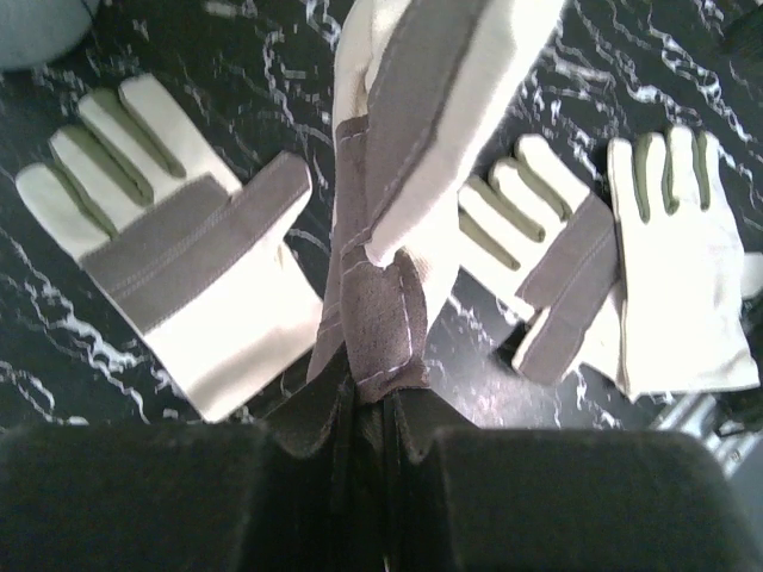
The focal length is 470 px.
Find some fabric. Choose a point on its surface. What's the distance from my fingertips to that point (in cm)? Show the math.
Where the fingertips would meet: at (370, 348), depth: about 14.9 cm
Fabric: at (684, 344), depth: about 43.3 cm
Forward = object depth - fingertip depth = 43.3 - 14.9 = 28.4 cm
Right of the fingertips: about 29.3 cm
Down from the fingertips: about 3.3 cm
Distance = sqrt(forward^2 + right^2 + down^2) = sqrt(28.4^2 + 29.3^2 + 3.3^2) = 40.9 cm
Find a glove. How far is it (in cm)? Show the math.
Position in the image: (184, 249)
Edge pixels: (89, 95), (305, 351)
Size in pixels = sqrt((305 - 89)^2 + (351 - 95)^2) = 335 px
Real size: about 26.1 cm
Distance = focal length * real size / size in pixels = 470 * 26.1 / 335 = 36.6 cm
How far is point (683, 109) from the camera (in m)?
0.47
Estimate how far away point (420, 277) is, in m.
0.11
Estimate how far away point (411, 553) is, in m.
0.06
